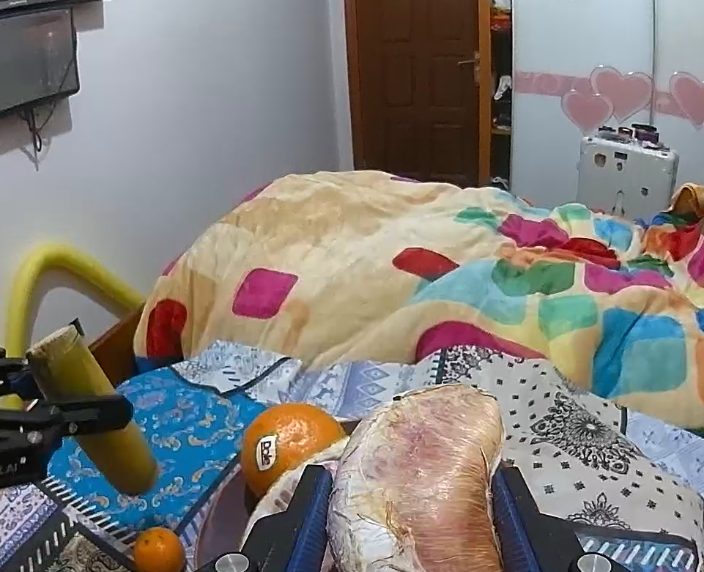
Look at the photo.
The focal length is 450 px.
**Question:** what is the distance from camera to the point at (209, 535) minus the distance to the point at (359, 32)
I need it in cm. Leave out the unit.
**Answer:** -228.7

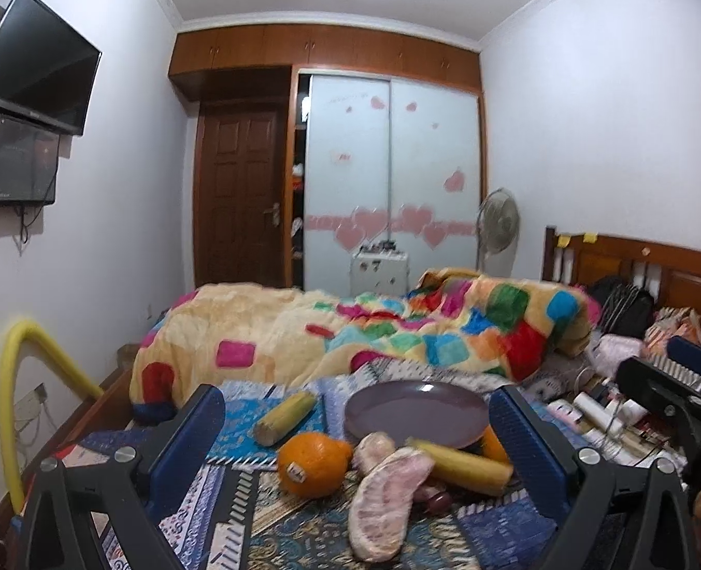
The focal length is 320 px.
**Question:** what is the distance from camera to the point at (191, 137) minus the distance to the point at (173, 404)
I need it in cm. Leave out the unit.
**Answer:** 186.6

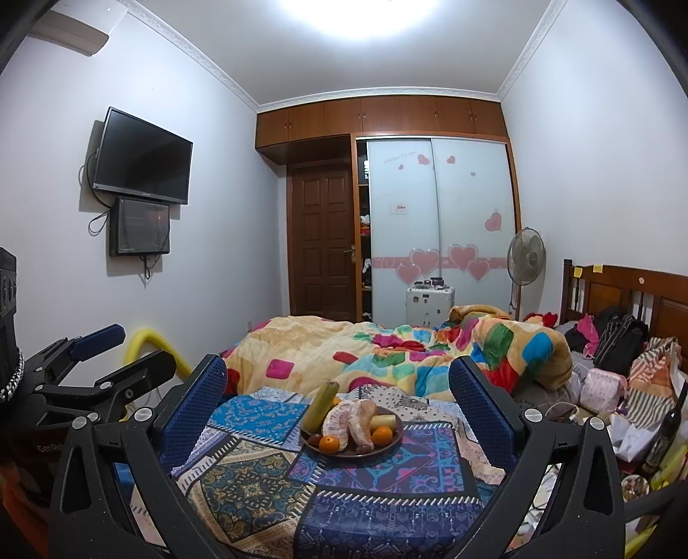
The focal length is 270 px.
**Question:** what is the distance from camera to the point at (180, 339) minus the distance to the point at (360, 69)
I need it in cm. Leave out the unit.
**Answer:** -28.0

